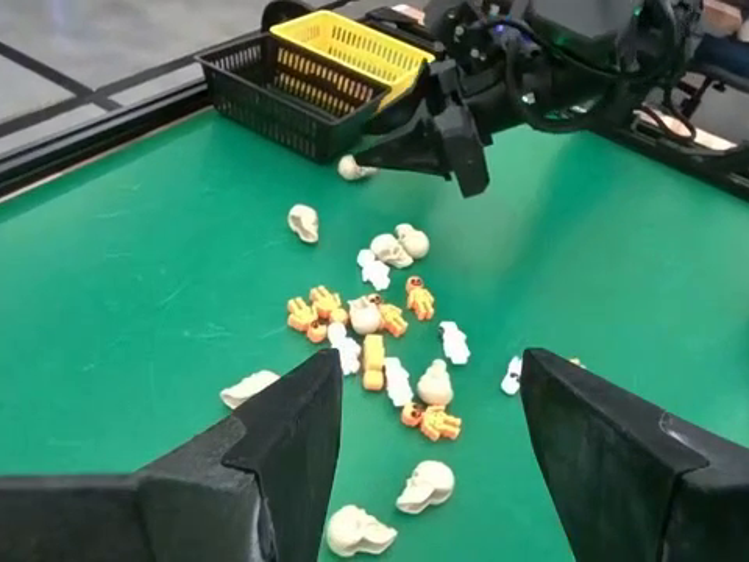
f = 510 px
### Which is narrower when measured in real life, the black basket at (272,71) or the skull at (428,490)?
the skull

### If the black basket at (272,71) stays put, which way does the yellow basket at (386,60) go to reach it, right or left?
left

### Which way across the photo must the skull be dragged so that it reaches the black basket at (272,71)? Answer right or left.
left

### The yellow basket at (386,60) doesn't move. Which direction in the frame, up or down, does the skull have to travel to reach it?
up

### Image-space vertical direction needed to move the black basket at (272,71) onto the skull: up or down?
down

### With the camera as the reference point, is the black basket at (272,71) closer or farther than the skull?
farther

